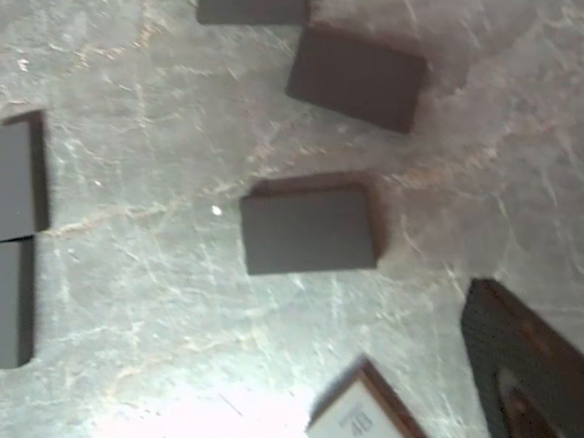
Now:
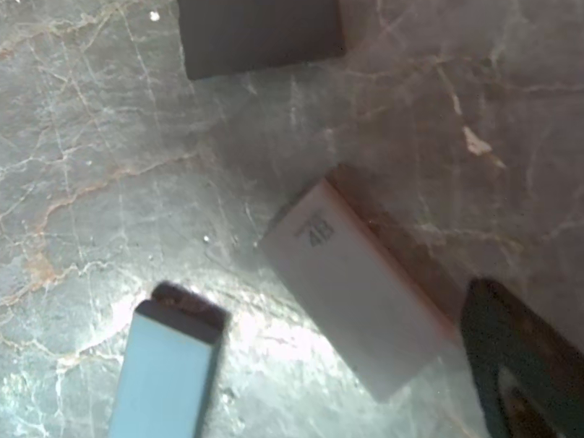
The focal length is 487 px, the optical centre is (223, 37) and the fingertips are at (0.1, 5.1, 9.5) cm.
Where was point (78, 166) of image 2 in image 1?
[146, 338]
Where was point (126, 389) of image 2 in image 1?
out of view
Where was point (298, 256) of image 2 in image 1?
out of view
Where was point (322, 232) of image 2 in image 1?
[362, 424]
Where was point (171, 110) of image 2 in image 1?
[230, 295]
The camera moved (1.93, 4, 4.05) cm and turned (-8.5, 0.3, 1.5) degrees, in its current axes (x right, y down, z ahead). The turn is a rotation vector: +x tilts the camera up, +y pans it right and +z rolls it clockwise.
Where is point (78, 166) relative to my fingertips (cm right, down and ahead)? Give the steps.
Match in image 1: (146, 338)
Lens distortion: small, but non-square pixels can throw off triangulation
Depth: about 15.9 cm
Right of the camera: about -4.7 cm
Down from the camera: about 3.9 cm
From the fingertips = (right, down, depth) - fingertips = (-4.7, 3.9, 15.9) - (0.1, 5.1, 9.5) = (-4.8, -1.2, 6.4) cm
Is that point where the fingertips would close? no
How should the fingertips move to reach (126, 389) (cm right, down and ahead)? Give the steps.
Match in image 1: out of view, so can't triangulate
Depth: about 13.8 cm
Right of the camera: about -2.8 cm
Down from the camera: about 9.3 cm
From the fingertips = (right, down, depth) - fingertips = (-2.8, 9.3, 13.8) - (0.1, 5.1, 9.5) = (-2.9, 4.2, 4.3) cm
Is that point where the fingertips would close? no
